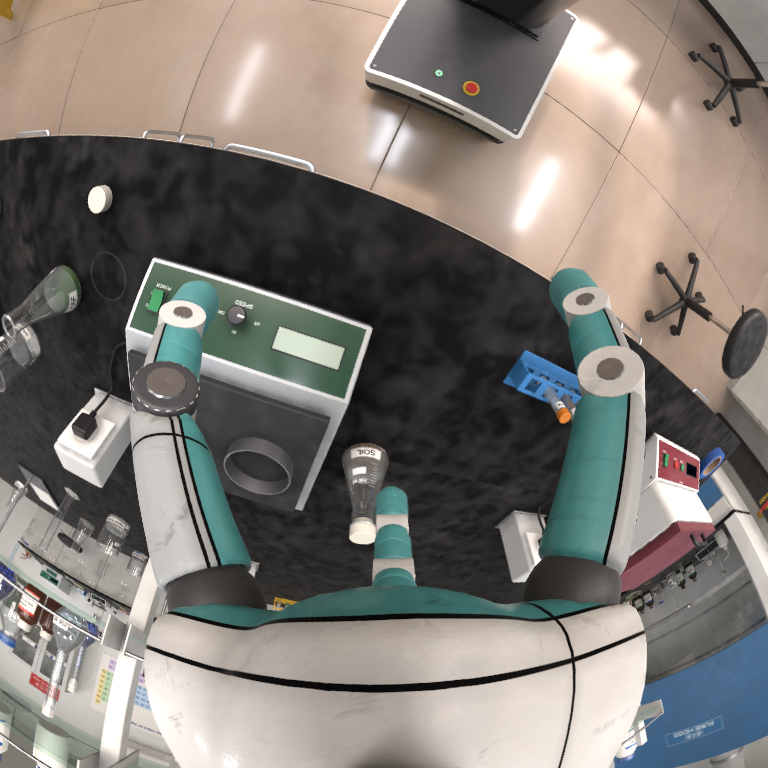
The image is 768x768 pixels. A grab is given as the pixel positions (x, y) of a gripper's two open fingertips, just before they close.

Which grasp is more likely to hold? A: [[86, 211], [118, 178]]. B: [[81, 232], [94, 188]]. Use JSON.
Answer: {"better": "A", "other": "slips"}

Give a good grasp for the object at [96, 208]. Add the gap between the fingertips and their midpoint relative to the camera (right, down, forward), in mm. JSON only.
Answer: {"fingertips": [[101, 178], [104, 219]], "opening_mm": 58, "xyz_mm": [-377, -248, 275]}

